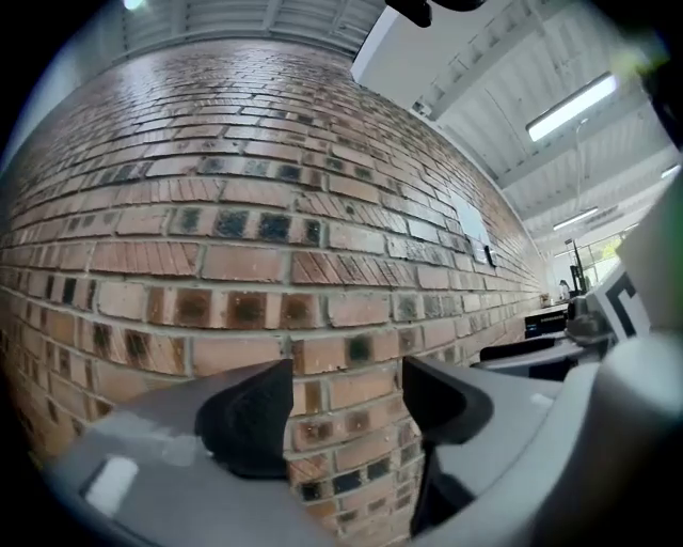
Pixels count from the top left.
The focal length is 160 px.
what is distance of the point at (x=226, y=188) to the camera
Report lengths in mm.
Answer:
208
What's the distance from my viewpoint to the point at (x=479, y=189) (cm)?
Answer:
80.4
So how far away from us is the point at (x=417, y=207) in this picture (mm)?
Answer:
390
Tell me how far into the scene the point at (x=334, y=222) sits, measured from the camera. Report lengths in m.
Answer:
0.271
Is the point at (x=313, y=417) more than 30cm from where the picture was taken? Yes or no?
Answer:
no
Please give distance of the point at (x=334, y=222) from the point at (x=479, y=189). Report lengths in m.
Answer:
1.156
